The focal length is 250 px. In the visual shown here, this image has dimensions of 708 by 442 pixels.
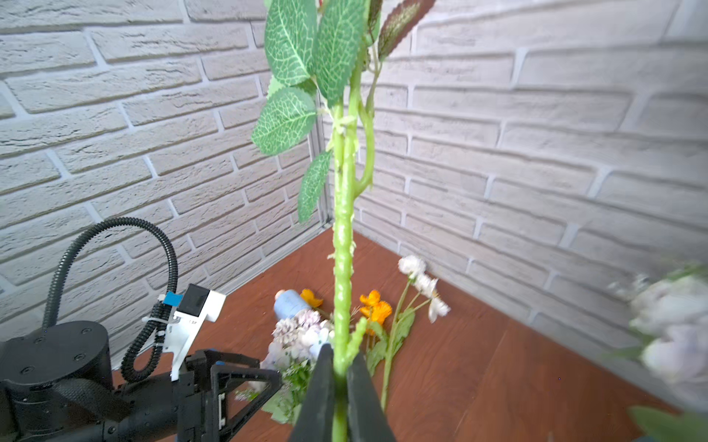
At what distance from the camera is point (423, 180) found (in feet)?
1.862

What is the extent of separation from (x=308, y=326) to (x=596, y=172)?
1.616ft

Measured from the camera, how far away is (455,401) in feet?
1.310

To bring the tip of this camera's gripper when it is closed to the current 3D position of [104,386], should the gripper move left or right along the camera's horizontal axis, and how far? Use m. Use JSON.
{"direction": "left", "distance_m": 0.192}

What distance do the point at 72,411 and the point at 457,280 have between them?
0.639 metres

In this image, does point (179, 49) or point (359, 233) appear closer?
point (179, 49)

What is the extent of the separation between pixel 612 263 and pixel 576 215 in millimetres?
85

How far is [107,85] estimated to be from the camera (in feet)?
1.362

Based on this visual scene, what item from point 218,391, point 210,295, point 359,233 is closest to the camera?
point 218,391

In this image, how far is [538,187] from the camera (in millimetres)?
412

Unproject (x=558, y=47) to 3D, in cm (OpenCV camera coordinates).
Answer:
(29.2, -20.9, 32.9)

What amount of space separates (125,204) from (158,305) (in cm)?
30.9

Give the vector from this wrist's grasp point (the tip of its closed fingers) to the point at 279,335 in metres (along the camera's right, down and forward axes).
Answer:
(-0.099, 0.137, 0.321)

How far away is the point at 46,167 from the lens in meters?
0.398

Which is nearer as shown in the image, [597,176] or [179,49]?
[597,176]

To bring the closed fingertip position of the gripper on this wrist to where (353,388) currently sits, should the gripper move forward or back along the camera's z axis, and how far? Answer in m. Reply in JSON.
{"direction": "back", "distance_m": 0.024}

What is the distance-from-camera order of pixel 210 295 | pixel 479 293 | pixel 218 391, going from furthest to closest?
pixel 479 293 > pixel 210 295 > pixel 218 391

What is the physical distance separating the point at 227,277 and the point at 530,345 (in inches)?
28.26

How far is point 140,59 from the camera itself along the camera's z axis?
0.434m

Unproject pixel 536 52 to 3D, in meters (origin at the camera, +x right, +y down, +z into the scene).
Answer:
(0.276, -0.214, 0.346)

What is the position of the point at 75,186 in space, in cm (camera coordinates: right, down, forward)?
(-45.5, -4.6, 42.8)

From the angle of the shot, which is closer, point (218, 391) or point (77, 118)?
point (218, 391)

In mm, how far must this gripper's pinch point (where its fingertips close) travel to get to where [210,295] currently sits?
267

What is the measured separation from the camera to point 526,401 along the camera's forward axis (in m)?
0.391

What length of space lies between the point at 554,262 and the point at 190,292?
0.578 meters

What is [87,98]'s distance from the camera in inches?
15.90

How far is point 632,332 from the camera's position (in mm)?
398
